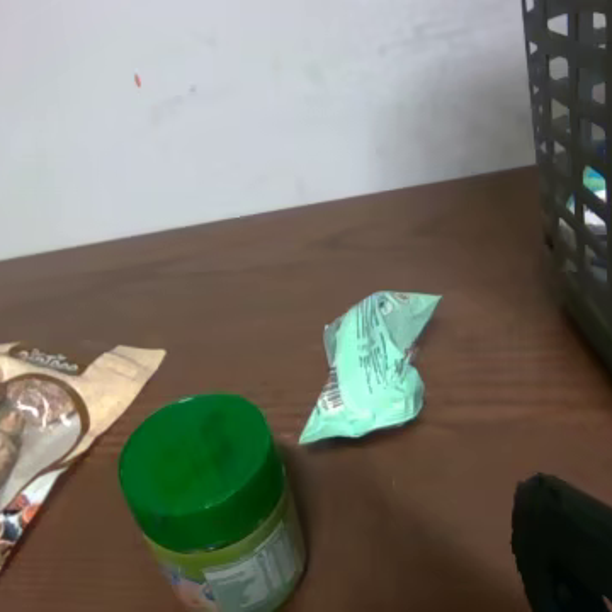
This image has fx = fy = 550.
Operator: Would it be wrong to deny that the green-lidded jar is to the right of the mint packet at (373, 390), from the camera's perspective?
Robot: no
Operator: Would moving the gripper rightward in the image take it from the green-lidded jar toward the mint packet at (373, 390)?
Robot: yes
